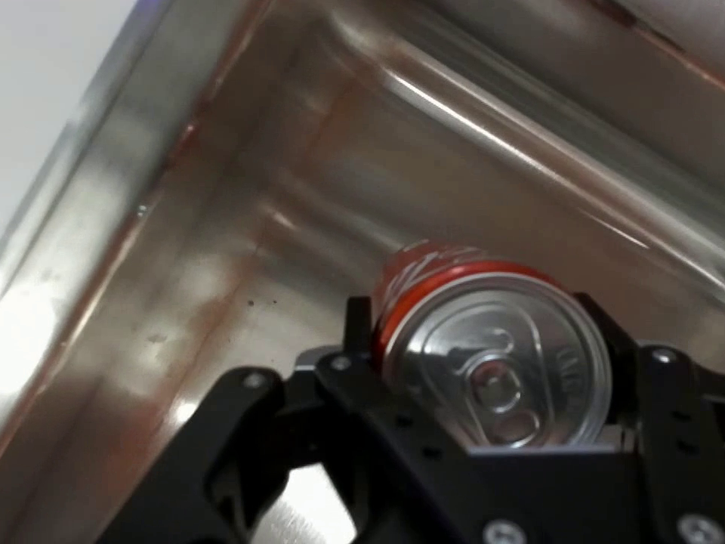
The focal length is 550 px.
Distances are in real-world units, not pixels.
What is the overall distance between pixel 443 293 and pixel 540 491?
6.2 cm

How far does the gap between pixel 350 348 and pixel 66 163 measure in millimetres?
121

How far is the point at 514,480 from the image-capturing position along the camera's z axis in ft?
0.30

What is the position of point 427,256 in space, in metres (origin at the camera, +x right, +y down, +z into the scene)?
(0.020, -0.005, 0.175)

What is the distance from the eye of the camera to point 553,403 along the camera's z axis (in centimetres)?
14.1

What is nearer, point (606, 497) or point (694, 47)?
point (606, 497)

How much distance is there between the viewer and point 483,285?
143mm

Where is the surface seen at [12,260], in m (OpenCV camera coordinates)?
(-0.117, -0.004, 0.186)

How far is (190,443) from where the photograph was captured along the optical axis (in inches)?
3.87

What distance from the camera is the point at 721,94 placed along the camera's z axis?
0.636ft

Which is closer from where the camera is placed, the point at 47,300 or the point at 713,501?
the point at 713,501

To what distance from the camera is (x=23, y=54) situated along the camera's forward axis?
189mm

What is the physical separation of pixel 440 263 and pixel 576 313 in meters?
0.04

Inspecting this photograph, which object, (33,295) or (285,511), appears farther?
(285,511)

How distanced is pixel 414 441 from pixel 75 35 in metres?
0.18

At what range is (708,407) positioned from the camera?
0.328ft

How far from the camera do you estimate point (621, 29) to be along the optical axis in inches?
7.43

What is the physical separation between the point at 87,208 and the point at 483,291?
13.1cm

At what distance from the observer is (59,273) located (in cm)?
18.4

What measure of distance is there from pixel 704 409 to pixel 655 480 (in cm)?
2.7

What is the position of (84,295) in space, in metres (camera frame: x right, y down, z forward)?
(-0.094, 0.008, 0.188)

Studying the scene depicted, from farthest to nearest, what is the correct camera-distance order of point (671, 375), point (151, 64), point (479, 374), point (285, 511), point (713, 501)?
1. point (285, 511)
2. point (151, 64)
3. point (479, 374)
4. point (671, 375)
5. point (713, 501)

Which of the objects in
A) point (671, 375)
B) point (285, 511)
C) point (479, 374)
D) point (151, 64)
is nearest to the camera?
point (671, 375)
